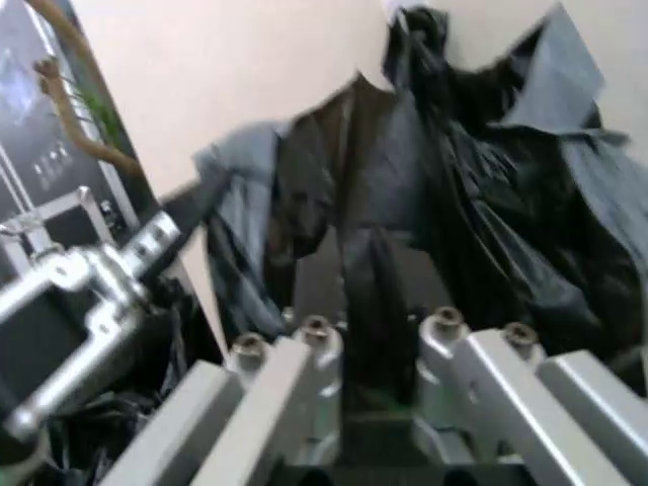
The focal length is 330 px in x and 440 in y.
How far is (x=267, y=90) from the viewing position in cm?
51.1

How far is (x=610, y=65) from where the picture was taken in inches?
13.65

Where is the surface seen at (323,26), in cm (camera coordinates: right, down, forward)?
(0.4, -23.7, 47.7)

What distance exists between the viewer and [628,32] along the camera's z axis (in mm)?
334

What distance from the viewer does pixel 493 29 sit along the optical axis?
0.388 metres

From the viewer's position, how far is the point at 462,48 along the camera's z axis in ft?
1.326

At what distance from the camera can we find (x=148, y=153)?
61.1cm

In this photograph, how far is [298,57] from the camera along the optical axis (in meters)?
0.491

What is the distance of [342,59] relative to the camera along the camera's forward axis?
47.4cm

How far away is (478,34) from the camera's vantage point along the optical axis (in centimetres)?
39.6

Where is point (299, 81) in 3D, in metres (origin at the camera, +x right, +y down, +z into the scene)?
(-0.033, -0.186, 0.502)

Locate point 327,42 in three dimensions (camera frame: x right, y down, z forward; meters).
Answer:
(0.010, -0.220, 0.478)
